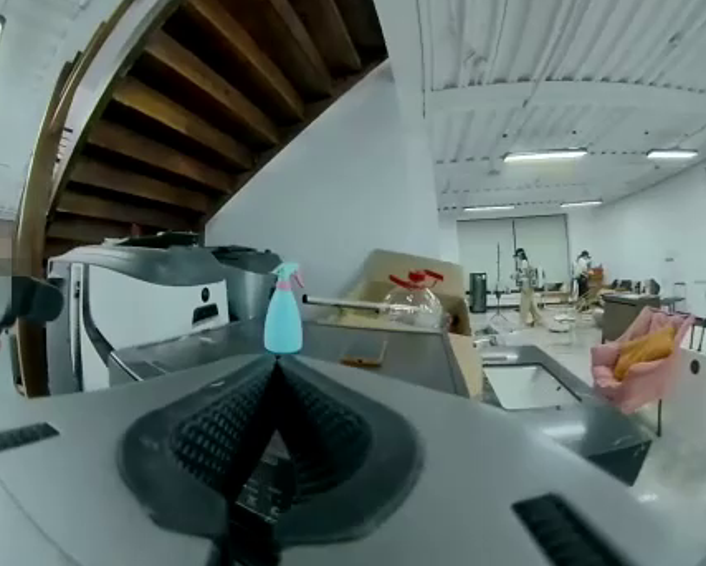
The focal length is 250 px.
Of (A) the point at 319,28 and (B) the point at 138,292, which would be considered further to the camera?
(A) the point at 319,28

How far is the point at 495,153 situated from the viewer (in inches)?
142.74

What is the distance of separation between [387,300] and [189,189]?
1.69 meters

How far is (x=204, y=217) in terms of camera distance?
1850 mm

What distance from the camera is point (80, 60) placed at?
1.565ft

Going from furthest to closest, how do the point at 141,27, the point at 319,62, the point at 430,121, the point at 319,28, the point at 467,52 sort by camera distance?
the point at 430,121
the point at 467,52
the point at 319,62
the point at 319,28
the point at 141,27

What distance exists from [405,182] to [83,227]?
93.82 inches

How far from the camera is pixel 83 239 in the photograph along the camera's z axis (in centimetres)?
106.6

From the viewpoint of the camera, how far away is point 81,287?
488mm

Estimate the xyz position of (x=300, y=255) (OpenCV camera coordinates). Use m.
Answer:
(-0.386, -0.197, 1.803)

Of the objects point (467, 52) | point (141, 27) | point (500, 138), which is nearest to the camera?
point (141, 27)

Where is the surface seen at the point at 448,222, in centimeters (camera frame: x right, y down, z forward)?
(247.1, -143.9, 624.1)

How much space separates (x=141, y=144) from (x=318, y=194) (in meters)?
1.25

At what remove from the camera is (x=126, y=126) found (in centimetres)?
79.5

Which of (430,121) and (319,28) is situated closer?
(319,28)

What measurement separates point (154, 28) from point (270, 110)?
0.98 m

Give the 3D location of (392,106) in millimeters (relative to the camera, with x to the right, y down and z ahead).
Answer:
(371, -1298, 1620)

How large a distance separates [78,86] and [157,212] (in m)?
1.10

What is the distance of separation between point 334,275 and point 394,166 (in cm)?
90.2

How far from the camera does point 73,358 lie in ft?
1.61

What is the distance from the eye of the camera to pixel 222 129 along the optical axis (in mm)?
1296

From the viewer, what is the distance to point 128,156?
0.88 m

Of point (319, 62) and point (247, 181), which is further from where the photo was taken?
point (247, 181)
